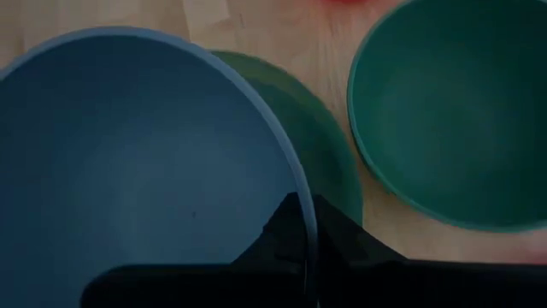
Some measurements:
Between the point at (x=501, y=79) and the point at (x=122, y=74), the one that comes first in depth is the point at (x=122, y=74).
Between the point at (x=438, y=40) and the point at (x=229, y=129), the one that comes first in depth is the point at (x=229, y=129).
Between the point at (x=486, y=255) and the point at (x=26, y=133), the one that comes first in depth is the point at (x=26, y=133).
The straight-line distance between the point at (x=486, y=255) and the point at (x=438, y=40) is 0.161m.
